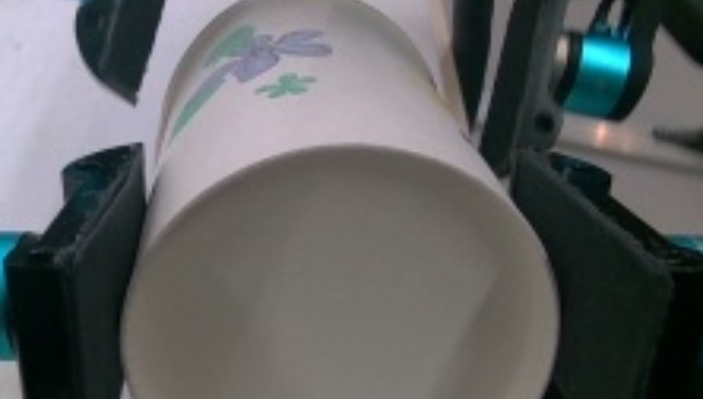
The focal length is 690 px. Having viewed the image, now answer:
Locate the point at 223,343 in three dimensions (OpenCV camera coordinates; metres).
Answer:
(-0.015, 0.017, 0.079)

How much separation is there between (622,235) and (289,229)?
0.038 metres

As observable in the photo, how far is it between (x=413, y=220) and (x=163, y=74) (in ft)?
0.798

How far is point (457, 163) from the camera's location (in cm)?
7.9

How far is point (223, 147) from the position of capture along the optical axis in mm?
80

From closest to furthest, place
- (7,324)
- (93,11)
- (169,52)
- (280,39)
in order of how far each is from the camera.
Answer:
(7,324), (280,39), (93,11), (169,52)

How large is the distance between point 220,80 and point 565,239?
0.052 meters

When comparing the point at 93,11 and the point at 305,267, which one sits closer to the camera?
the point at 305,267

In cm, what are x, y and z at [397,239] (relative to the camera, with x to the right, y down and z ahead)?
(0.5, 0.4, 7.9)

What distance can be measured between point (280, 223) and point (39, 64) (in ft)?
0.822

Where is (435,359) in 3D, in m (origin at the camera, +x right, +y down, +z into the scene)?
(0.010, 0.019, 0.084)

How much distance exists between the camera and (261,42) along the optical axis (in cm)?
10.5

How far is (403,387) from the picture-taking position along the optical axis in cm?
8.4

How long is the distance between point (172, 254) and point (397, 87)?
38 millimetres

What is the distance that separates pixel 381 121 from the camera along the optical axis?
0.081 metres

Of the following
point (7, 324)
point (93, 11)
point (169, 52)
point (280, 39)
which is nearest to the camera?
point (7, 324)

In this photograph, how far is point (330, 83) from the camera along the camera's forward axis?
89 millimetres

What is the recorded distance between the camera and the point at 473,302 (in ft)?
0.271

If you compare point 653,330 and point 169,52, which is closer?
point 653,330

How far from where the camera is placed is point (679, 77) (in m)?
1.507

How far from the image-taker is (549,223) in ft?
0.316

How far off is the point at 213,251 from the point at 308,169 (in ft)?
0.047

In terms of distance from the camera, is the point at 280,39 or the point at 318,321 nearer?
the point at 318,321
